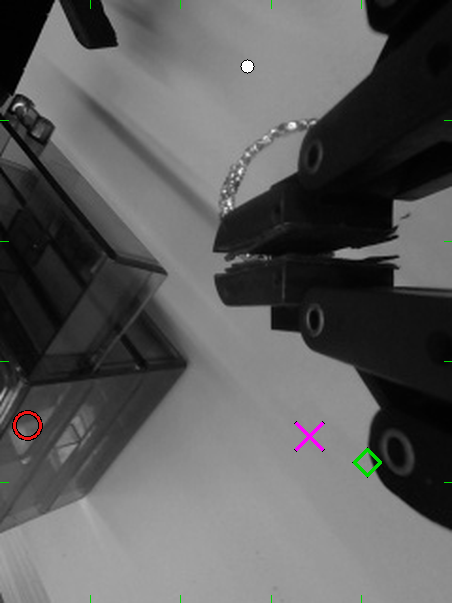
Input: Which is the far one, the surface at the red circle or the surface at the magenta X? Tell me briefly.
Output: Looks like the surface at the magenta X.
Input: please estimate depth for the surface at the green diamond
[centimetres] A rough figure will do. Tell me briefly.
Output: Looks like 19 cm.
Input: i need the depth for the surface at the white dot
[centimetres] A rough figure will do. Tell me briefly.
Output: 24 cm from the camera.
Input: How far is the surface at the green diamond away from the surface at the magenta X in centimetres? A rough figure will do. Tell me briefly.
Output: ~3 cm
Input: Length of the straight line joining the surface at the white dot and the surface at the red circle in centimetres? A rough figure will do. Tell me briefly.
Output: The distance is about 22 cm.
